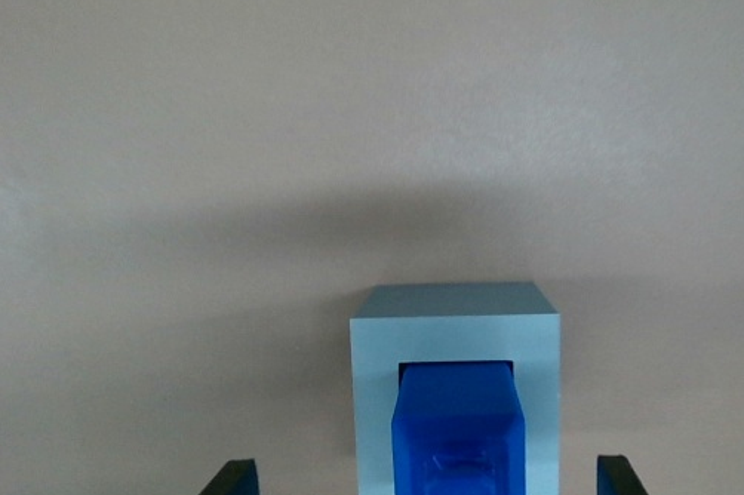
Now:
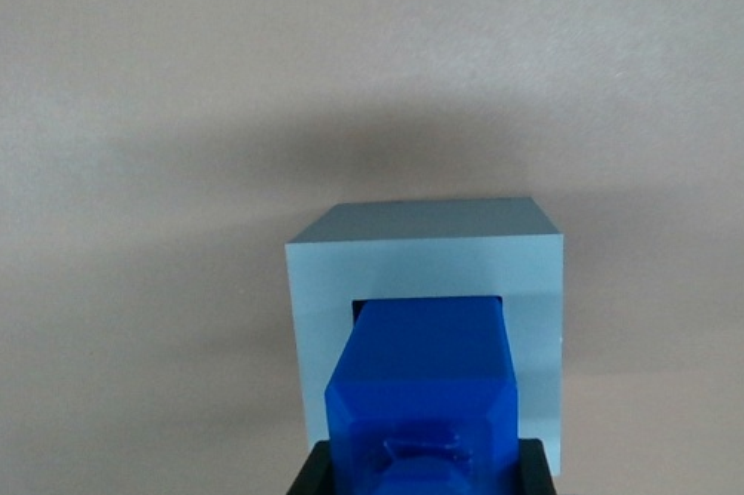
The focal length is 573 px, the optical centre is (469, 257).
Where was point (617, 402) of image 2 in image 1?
[608, 453]
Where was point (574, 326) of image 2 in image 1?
[571, 386]
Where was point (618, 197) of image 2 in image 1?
[608, 279]
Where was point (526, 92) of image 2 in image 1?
[534, 194]
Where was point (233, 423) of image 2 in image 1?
[274, 468]
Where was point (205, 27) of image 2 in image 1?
[278, 137]
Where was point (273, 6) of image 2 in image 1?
[334, 123]
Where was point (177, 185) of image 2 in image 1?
[244, 262]
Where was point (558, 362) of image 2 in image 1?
[562, 412]
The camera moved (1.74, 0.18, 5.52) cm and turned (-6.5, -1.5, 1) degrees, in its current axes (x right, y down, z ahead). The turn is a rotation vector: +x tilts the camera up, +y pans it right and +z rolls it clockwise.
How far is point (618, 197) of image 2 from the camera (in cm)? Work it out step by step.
Match in image 1: (608, 279)
Lens distortion: small
Without the rotation = (608, 279) rotated by (6.5, 1.5, -1) degrees = (624, 211)
Shift in y = 211 - 197 = 14 px
Pixels from centre = 211 - 257 = -46 px
Depth = (focal length * move down - pixels from centre * move ahead) / shift = (573 * 0.18 - (-46) * 5.52) / 14 = (103.14 - (-253.92)) / 14 = 357.06 / 14 = 25.5 cm
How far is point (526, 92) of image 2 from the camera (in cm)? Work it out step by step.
Match in image 1: (534, 194)
Lens distortion: small
Without the rotation = (534, 194) rotated by (6.5, 1.5, -1) degrees = (549, 125)
Shift in y = 125 - 92 = 33 px
Pixels from centre = 125 - 257 = -132 px
Depth = (focal length * move down - pixels from centre * move ahead) / shift = (573 * 0.18 - (-132) * 5.52) / 33 = (103.14 - (-728.64)) / 33 = 831.78 / 33 = 25.2 cm
